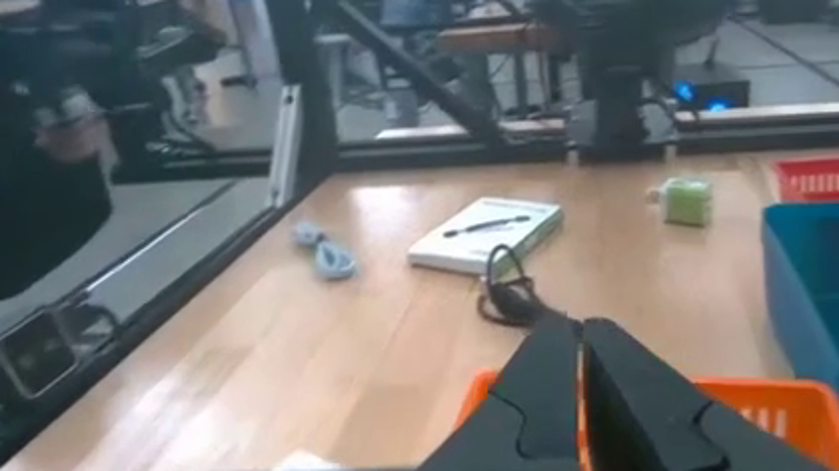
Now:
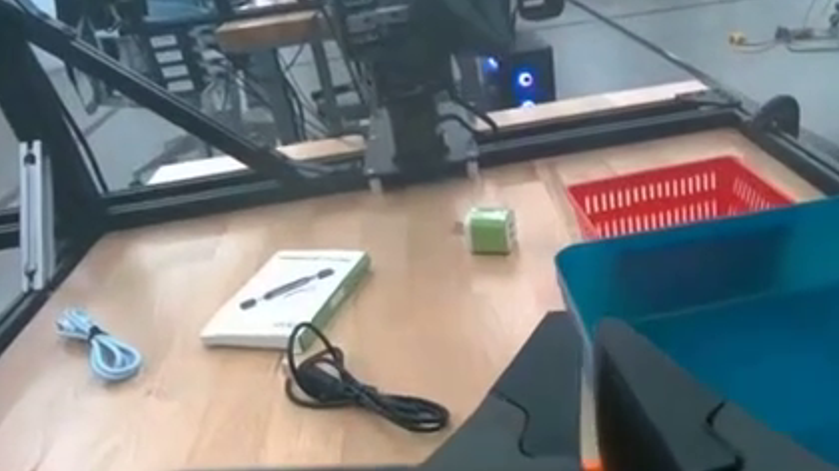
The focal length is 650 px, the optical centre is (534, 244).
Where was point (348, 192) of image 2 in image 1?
[547, 162]
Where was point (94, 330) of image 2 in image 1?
[321, 237]
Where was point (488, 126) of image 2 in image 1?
[690, 117]
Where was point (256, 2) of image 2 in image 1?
[473, 15]
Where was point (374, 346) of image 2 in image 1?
[563, 283]
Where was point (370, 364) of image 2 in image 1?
[559, 295]
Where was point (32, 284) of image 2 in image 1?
[275, 202]
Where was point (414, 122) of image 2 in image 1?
[618, 103]
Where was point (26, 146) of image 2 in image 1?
[288, 89]
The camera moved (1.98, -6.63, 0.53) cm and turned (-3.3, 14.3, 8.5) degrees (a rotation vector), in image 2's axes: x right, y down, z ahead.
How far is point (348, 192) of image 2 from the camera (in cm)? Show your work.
Match in image 1: (547, 162)
Lens distortion: small
Corrected for the turn = (547, 162) rotated by (3.3, -14.3, -8.5) degrees = (366, 132)
Disparity in y = 132 − 192 = -60 px
Pixels from centre = 132 − 244 = -112 px
Depth = (focal length × move down − pixels from centre × move ahead) / disparity = (650 × (-6.63) − (-112) × 0.53) / (-60) = (-4309.5 − (-59.36)) / (-60) = -4250.14 / (-60) = 70.8 cm
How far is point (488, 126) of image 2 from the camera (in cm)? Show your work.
Match in image 1: (690, 117)
Lens distortion: small
Corrected for the turn = (690, 117) rotated by (3.3, -14.3, -8.5) degrees = (504, 72)
Disparity in y = 72 − 126 = -54 px
Pixels from centre = 72 − 244 = -172 px
Depth = (focal length × move down − pixels from centre × move ahead) / disparity = (650 × (-6.63) − (-172) × 0.53) / (-54) = (-4309.5 − (-91.16)) / (-54) = -4218.34 / (-54) = 78.1 cm
